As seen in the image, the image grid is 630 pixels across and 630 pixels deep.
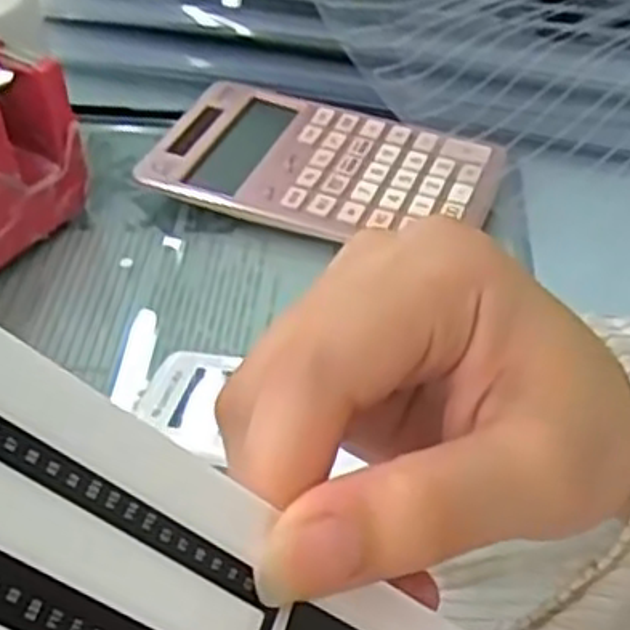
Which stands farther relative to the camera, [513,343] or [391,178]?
[391,178]

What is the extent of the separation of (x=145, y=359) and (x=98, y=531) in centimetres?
28.7

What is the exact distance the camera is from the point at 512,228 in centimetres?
49.0

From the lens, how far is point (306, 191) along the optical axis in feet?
1.610

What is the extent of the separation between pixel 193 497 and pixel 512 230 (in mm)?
363

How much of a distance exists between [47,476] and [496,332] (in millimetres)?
91

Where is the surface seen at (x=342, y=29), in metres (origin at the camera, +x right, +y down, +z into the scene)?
(0.016, -0.160, 0.555)

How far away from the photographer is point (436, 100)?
55.1 cm

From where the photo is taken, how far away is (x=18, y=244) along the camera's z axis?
0.471 metres

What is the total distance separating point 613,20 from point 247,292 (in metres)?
0.272

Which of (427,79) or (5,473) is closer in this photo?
(5,473)

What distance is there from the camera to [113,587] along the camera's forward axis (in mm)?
144

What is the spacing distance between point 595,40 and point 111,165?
27.8cm

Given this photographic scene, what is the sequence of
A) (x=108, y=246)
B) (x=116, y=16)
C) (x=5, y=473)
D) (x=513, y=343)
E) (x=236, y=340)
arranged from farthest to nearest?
(x=116, y=16)
(x=108, y=246)
(x=236, y=340)
(x=513, y=343)
(x=5, y=473)

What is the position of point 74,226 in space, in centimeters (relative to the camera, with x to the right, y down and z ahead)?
(-12.3, -4.4, 50.6)

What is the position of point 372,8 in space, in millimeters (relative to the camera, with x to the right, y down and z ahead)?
(33, -172, 556)

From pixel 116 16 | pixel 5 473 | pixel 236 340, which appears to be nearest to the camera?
pixel 5 473

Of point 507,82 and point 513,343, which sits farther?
point 507,82

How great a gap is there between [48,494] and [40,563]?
0.010 m

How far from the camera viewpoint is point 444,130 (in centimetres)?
54.6

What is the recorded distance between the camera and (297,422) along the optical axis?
0.168 meters

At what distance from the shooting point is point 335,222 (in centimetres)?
47.4

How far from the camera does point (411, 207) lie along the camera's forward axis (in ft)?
1.583
